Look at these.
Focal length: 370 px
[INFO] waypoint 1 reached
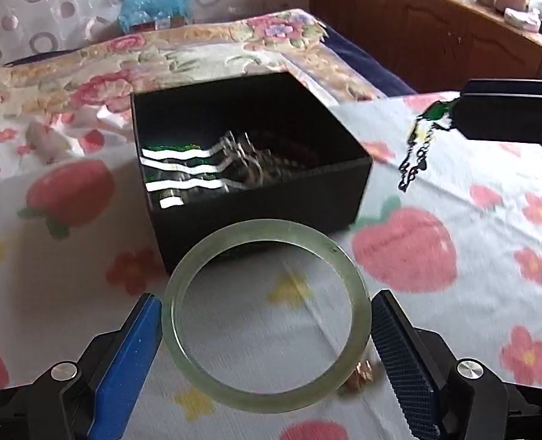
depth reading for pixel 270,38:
1206 millimetres.
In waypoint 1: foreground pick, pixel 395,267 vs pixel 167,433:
Pixel 167,433.
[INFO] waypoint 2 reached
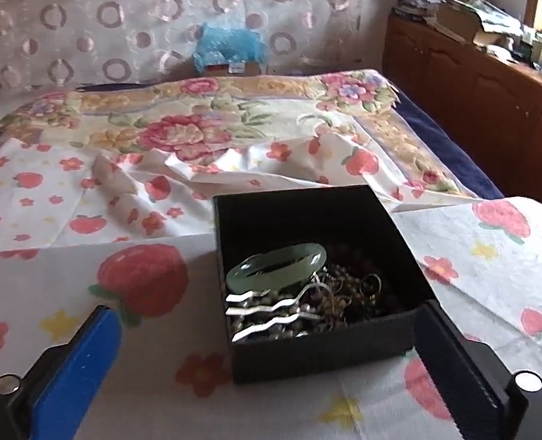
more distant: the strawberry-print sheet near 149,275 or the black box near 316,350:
The strawberry-print sheet.
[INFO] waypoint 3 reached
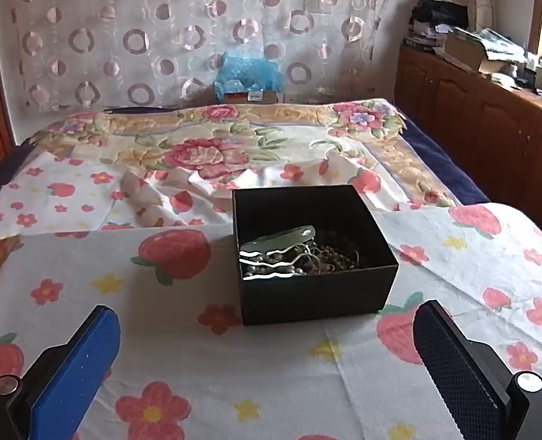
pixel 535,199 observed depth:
1257 millimetres.
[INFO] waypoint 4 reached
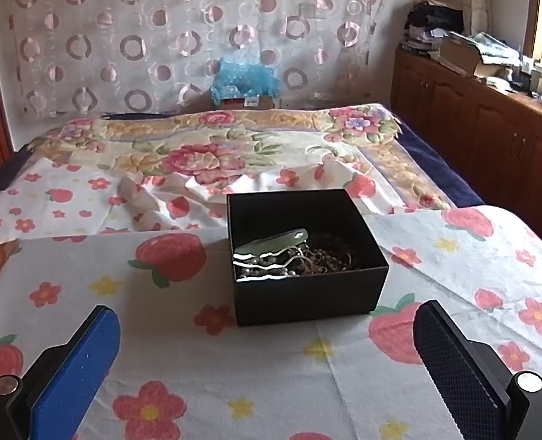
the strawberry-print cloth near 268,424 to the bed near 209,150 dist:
1077 millimetres.
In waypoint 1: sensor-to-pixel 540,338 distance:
185 millimetres.
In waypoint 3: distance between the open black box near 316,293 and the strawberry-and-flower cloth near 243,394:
97 millimetres.
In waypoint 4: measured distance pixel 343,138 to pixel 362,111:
213 millimetres.
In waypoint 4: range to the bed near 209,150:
1220 millimetres.
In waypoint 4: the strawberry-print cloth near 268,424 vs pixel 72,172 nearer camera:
The strawberry-print cloth near 268,424.
